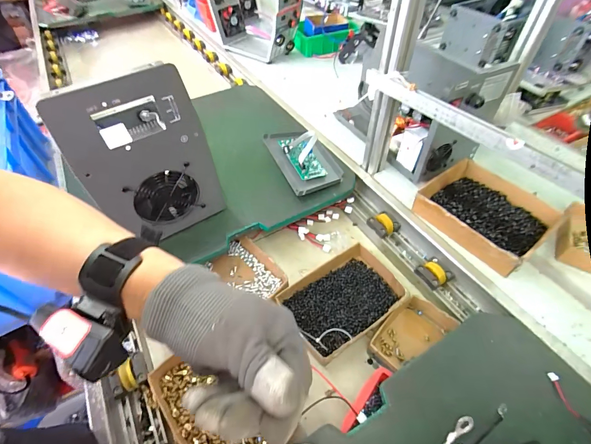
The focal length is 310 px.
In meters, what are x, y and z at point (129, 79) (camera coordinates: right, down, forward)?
(-0.224, -0.192, 0.425)

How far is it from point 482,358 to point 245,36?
138.4cm

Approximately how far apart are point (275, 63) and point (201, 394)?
4.124 ft

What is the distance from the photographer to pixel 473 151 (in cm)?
74.3

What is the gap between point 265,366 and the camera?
190 mm

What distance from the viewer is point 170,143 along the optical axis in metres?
0.518

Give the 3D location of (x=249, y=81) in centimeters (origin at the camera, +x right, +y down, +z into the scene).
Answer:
(-16.7, -51.5, 115.5)

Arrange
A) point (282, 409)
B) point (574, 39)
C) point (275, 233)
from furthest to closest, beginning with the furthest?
point (574, 39), point (275, 233), point (282, 409)

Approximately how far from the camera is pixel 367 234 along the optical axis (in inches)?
28.42

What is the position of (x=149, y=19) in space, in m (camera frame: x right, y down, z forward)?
(-0.782, -1.086, 1.687)

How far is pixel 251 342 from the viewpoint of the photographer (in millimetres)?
196

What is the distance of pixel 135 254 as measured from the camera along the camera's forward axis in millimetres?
240

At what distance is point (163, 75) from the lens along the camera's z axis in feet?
1.450

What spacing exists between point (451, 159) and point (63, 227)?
0.735 m

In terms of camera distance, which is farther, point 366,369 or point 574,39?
point 574,39

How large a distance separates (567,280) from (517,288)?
0.100 m

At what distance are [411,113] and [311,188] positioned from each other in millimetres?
289

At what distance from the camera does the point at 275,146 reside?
79.8 centimetres

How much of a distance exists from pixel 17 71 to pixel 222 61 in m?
0.800

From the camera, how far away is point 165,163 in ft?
1.757

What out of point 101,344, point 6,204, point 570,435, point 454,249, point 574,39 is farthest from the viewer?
point 574,39

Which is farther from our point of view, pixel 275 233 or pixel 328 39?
pixel 328 39

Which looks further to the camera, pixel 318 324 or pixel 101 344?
pixel 318 324
